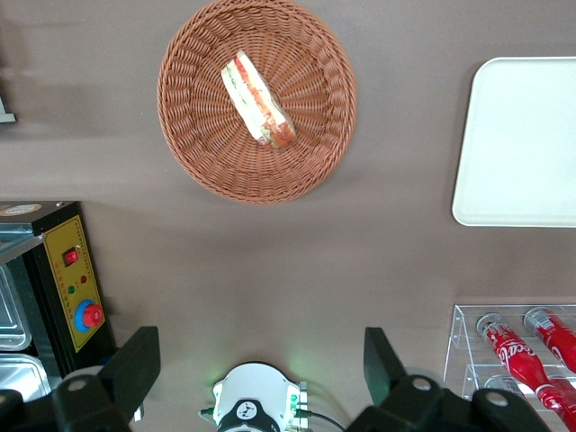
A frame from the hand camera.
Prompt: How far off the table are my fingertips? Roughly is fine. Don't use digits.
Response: four hundred fifty-one millimetres

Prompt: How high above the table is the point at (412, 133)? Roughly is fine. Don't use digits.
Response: zero millimetres

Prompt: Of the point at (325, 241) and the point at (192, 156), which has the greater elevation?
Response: the point at (192, 156)

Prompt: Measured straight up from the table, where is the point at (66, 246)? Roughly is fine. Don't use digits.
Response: seventy-one millimetres

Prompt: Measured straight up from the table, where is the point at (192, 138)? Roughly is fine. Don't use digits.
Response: twenty-two millimetres

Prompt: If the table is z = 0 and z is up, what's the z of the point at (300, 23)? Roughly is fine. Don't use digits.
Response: forty-nine millimetres

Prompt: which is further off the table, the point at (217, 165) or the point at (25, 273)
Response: the point at (25, 273)

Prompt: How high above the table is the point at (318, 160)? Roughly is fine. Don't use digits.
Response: thirty-two millimetres

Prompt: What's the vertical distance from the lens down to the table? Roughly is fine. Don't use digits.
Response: five hundred eighty-five millimetres

